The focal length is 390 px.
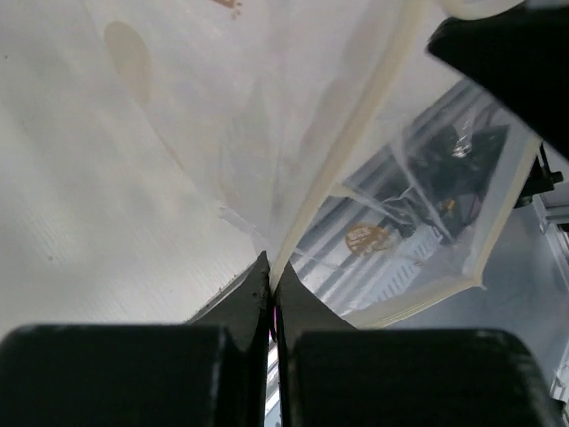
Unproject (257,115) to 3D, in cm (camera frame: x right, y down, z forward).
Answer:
(-2.7, -9.6, 38.3)

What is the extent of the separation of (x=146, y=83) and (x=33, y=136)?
99 mm

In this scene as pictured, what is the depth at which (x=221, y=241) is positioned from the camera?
1.120 feet

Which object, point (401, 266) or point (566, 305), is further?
point (566, 305)

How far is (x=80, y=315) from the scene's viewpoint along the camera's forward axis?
0.885 feet

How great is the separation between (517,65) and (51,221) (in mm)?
298

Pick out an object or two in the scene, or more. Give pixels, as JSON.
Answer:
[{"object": "pale zipper strip", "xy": [378, 95]}]

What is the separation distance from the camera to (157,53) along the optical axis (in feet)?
1.088

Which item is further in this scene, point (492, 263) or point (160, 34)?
point (492, 263)

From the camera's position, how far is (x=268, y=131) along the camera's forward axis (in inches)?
15.31

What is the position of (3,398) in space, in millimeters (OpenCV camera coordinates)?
(-22, 15, 30)

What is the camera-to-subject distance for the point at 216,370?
0.120ft

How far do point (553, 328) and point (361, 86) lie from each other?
2.209 ft

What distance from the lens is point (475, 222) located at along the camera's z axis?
59.4cm

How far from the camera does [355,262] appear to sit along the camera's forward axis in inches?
17.14

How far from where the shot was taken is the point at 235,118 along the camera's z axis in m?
0.369

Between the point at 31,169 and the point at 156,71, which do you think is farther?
the point at 156,71

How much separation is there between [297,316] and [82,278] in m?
0.240
